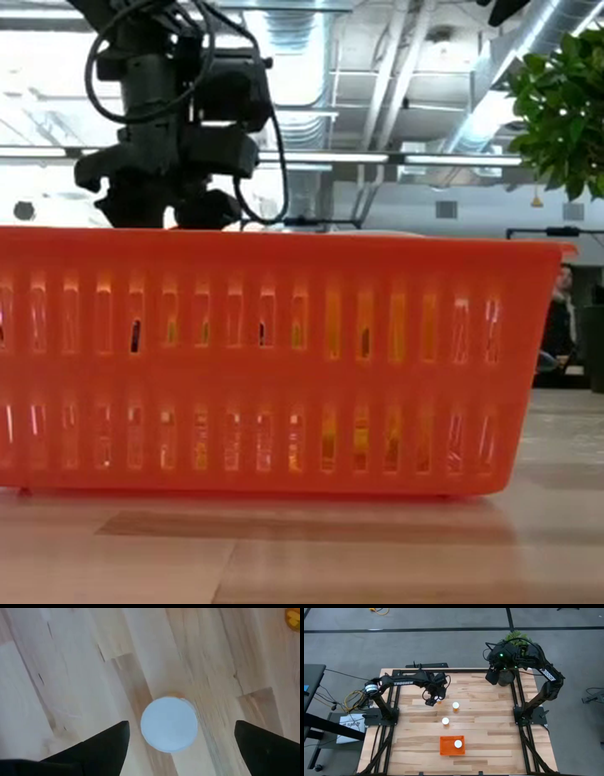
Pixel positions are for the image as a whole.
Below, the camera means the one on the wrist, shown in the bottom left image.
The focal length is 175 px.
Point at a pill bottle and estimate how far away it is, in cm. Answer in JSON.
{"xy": [169, 724], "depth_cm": 13.5}
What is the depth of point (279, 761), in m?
0.069
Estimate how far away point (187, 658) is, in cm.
19.1
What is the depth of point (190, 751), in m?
0.207
